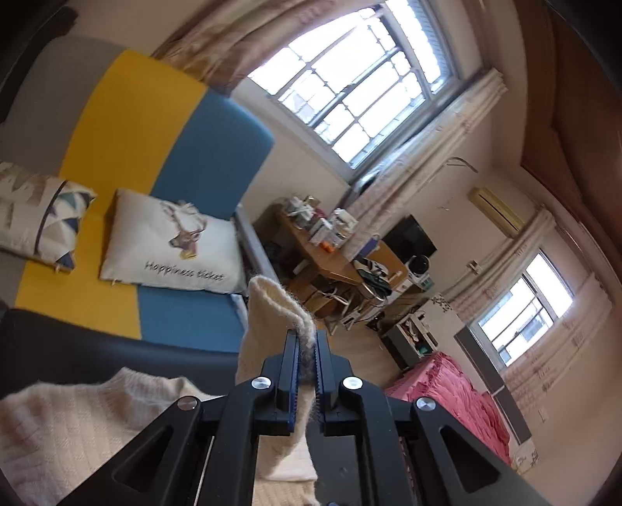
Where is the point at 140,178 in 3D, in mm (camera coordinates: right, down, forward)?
(-558, -310, 616)

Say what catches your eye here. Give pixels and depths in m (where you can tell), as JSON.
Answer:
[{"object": "headboard", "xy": [155, 136], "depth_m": 0.567}, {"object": "white pillow", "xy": [171, 245], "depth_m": 0.632}, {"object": "pink bedspread", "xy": [458, 393]}, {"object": "patterned pillow", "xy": [39, 218]}]

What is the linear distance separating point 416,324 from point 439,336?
320 millimetres

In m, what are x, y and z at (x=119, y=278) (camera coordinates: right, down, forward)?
(-0.513, 0.020, 0.511)

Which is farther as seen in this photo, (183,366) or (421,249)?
(421,249)

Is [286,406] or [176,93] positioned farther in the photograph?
[176,93]

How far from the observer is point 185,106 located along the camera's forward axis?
571 mm

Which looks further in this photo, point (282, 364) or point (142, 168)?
point (142, 168)

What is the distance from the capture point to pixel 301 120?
1.100 m

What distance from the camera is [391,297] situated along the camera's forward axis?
2217 mm

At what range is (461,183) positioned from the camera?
2.221 meters

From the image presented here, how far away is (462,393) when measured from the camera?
1362 millimetres

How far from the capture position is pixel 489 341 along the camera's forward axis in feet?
7.051

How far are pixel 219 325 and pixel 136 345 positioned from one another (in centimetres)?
41.2

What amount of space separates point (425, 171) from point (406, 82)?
0.669 m

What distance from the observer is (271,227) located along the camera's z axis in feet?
4.712

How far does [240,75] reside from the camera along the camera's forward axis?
2.077 ft

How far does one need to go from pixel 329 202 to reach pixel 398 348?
180.0 cm
